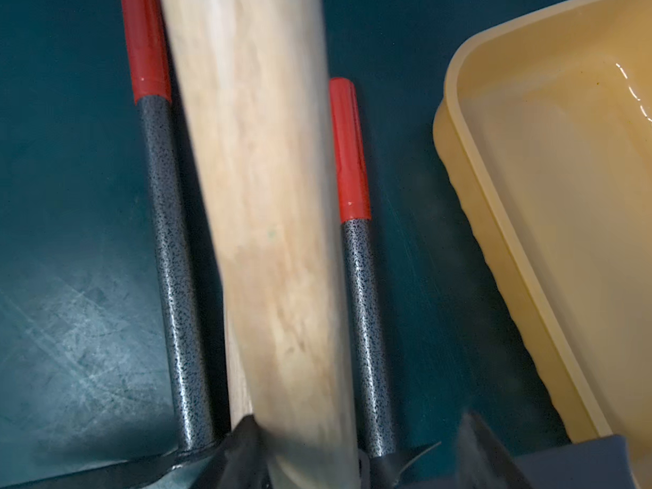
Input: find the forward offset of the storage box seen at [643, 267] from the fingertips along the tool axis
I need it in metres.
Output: 0.214 metres
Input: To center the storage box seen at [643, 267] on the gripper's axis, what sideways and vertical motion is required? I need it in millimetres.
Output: 257 millimetres to the right / 70 millimetres down
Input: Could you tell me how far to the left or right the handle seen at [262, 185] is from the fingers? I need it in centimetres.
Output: 1.6 centimetres to the left
